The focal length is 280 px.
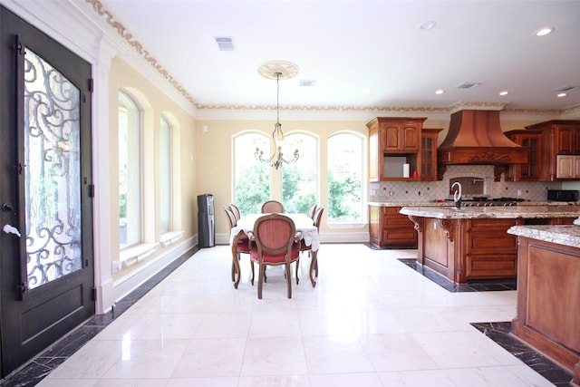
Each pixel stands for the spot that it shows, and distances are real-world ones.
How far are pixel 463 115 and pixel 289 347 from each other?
5.59 meters

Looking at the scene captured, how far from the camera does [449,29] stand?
113 inches

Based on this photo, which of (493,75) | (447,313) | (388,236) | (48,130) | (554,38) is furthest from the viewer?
(388,236)

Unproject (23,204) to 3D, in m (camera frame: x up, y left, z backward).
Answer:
(-0.07, 1.76, -1.82)

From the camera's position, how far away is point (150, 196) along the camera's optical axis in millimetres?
3807

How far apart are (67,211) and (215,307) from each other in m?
1.53

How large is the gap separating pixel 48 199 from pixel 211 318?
1.60 meters

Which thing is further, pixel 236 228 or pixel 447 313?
pixel 236 228

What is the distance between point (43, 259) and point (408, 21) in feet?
12.3

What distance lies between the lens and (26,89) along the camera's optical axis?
1.88 meters

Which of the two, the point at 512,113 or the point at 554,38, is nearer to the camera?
the point at 554,38

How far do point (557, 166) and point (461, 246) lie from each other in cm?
419

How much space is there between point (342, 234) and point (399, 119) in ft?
8.45

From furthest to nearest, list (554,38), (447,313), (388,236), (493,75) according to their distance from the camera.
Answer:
(388,236) > (493,75) > (554,38) > (447,313)

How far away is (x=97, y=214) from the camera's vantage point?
255 cm

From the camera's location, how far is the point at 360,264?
167 inches

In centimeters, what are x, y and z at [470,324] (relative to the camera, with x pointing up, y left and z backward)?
(-113, -156, -238)

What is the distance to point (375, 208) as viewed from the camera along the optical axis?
550cm

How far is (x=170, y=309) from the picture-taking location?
106 inches

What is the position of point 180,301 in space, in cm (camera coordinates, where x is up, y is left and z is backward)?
(-112, 114, -287)

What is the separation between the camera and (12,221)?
5.78 feet

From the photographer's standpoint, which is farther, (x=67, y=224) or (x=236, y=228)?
(x=236, y=228)

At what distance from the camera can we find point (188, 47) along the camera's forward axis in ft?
10.6
